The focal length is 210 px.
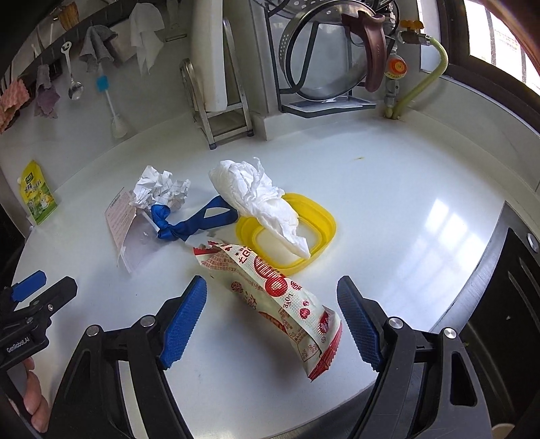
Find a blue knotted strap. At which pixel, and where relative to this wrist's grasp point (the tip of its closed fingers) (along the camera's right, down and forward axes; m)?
(196, 223), offset (-0.067, -0.043, 0.047)

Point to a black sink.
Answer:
(506,287)

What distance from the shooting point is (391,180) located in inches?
8.54

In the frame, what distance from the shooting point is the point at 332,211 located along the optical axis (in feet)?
0.638

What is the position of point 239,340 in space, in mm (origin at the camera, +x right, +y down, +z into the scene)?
(-21, 74, 126)

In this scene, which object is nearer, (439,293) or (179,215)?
(439,293)

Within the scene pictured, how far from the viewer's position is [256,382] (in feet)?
0.346

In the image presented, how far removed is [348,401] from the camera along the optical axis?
0.088 meters

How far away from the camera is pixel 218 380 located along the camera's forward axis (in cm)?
10.7

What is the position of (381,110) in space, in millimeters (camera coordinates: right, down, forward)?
(239, -261, 348)

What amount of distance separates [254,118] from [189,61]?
0.490ft

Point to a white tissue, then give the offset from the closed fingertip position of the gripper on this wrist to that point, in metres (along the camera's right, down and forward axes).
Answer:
[260,192], offset (-0.009, -0.063, 0.015)

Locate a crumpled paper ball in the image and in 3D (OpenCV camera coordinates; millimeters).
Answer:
(159,189), at (-118, -43, 194)

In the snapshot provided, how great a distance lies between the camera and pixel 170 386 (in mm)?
103

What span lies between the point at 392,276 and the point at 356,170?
14.6 centimetres

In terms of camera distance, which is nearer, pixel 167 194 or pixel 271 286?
pixel 271 286

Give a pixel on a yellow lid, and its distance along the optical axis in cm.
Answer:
[321,230], 17.6 cm

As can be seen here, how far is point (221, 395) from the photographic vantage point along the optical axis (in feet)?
0.328

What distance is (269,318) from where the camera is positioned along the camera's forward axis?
0.124m

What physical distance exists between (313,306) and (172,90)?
1.793 feet

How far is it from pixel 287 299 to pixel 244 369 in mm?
62

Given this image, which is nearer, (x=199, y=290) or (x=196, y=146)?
(x=199, y=290)
